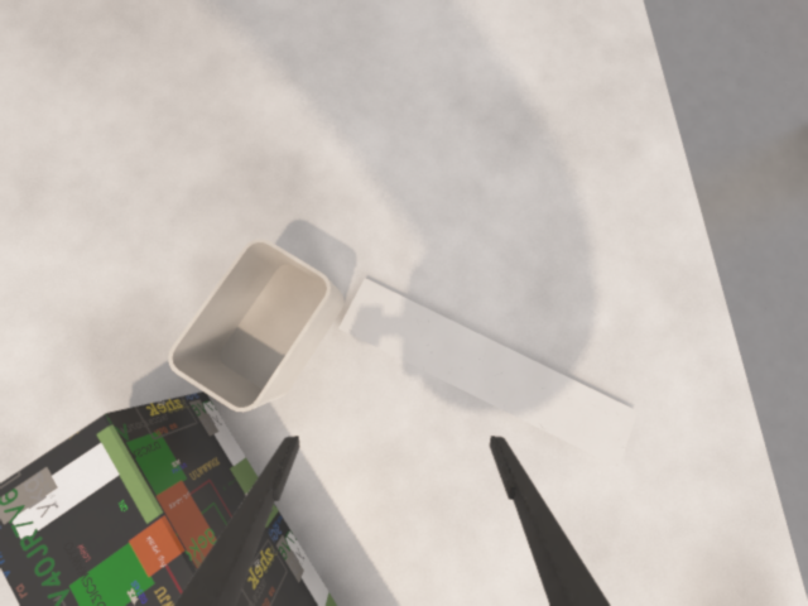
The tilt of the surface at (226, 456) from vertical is 0°.
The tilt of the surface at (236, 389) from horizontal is 90°.
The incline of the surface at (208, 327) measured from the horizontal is 90°.
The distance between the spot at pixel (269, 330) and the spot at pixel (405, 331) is 8 centimetres.
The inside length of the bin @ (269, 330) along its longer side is 7 centimetres.
